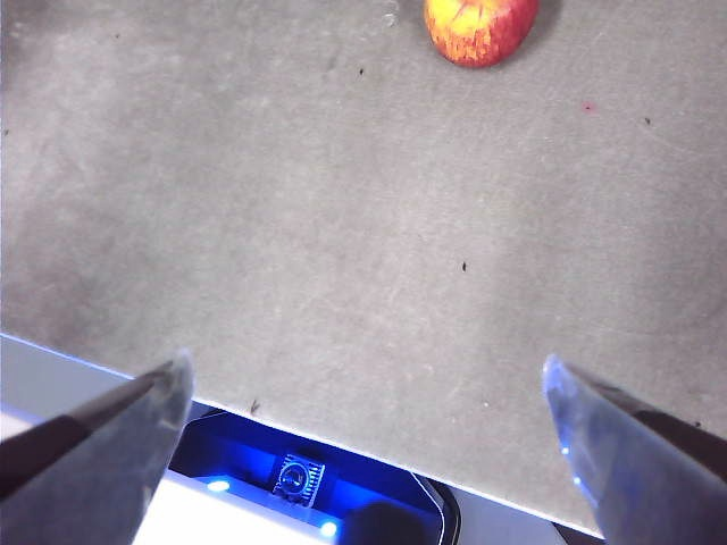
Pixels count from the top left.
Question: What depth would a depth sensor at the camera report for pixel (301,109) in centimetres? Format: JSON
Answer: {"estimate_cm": 37.7}

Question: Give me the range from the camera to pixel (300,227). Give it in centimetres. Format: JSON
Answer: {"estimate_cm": 35.5}

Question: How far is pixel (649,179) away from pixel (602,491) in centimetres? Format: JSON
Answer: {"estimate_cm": 31.1}

